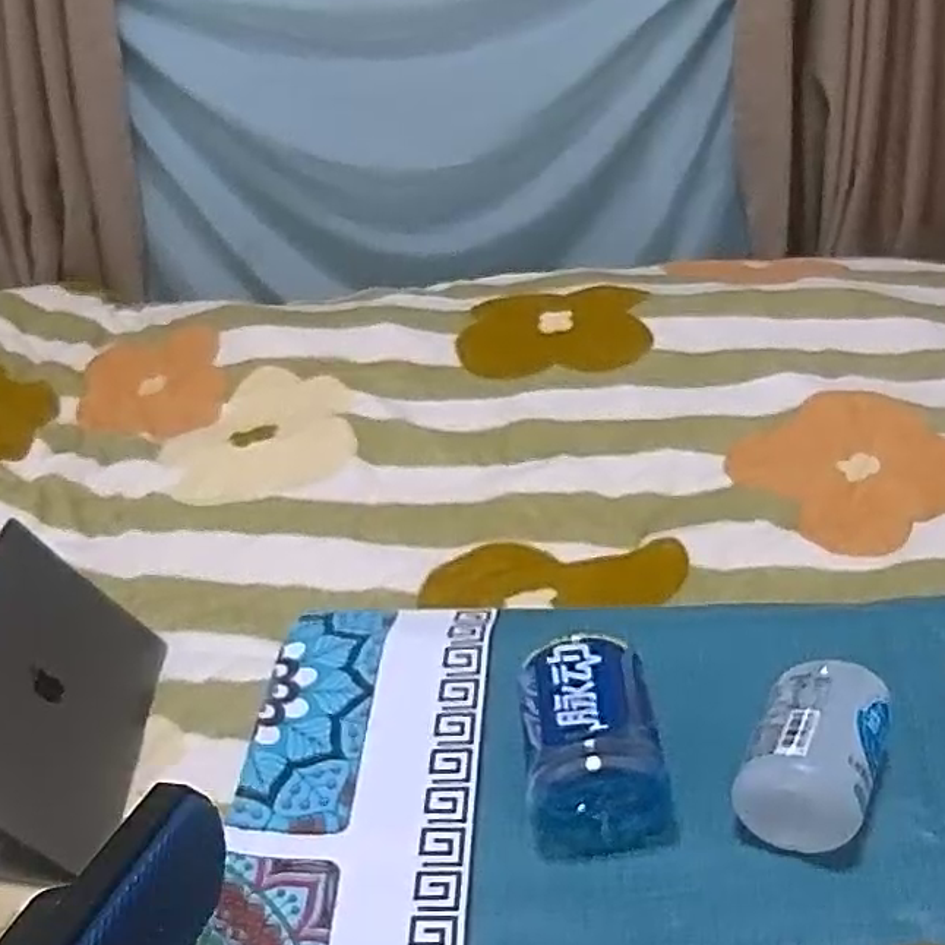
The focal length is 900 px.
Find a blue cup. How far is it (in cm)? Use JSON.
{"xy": [594, 748], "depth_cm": 37.2}
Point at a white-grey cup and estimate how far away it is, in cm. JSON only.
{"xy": [815, 754], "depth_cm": 36.5}
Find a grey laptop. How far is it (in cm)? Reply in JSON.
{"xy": [32, 704], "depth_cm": 60.7}
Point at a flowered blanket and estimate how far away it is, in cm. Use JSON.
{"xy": [467, 430], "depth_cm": 101.0}
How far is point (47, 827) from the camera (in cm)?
55.8
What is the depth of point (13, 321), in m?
1.175
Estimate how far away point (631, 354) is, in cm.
111.5
